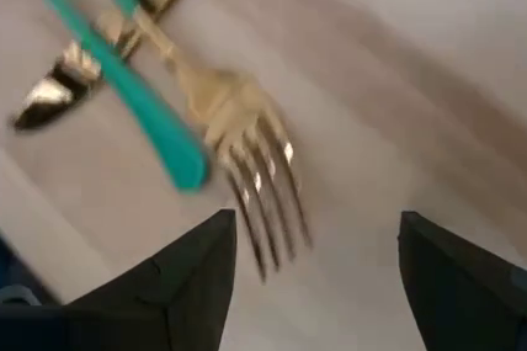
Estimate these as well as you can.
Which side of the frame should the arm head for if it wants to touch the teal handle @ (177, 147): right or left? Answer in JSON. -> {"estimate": "left"}
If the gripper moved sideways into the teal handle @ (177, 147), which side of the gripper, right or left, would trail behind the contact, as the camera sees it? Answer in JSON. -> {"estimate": "right"}
